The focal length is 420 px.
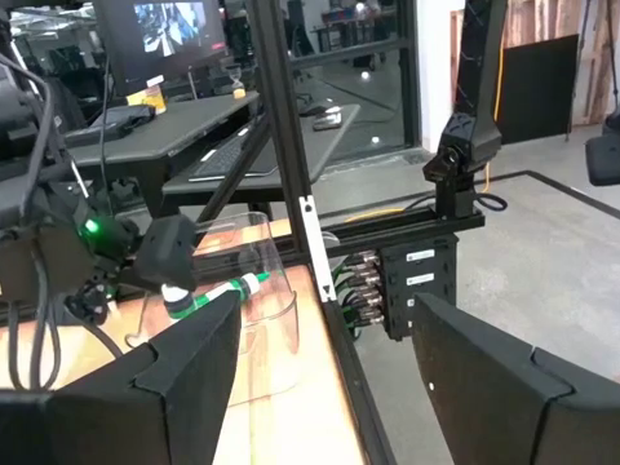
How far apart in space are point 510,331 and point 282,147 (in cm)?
150.4

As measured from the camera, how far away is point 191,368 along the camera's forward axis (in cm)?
6.7

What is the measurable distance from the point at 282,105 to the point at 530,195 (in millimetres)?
2670

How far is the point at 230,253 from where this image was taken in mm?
676

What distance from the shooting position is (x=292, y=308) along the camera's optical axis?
56.6 centimetres

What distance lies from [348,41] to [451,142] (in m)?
3.083

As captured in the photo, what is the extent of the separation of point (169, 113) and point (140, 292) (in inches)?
31.28

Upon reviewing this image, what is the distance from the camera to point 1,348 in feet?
1.890

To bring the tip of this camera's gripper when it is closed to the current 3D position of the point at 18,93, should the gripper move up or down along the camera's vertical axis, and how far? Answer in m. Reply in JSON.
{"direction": "up", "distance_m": 0.125}

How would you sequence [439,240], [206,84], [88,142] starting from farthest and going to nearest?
[206,84], [88,142], [439,240]

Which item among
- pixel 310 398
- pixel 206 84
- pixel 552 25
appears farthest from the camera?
pixel 552 25

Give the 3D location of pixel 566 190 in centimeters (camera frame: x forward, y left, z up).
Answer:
(275.1, -163.2, 26.7)

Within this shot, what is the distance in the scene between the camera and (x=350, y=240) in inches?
26.12

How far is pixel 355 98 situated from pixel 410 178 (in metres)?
0.878

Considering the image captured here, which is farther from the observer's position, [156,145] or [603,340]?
[603,340]

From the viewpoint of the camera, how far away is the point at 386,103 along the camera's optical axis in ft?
11.772

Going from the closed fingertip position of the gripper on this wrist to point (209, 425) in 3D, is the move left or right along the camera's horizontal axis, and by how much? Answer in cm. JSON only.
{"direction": "left", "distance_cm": 2.3}

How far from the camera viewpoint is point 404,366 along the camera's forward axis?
1.553 meters

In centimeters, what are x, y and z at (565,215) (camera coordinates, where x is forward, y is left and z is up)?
(249.2, -147.1, 10.0)

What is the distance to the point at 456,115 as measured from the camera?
0.616 m

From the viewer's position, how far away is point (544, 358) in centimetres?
7.2

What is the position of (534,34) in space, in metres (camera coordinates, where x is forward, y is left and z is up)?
(3.219, -1.672, 1.484)

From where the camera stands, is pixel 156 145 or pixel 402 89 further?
pixel 402 89

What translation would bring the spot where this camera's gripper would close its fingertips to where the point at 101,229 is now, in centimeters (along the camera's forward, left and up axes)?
(25.8, 19.3, 2.3)

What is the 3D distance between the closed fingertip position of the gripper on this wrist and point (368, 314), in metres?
0.639

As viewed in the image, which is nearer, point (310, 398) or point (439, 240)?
point (310, 398)

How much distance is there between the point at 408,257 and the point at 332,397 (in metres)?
0.301
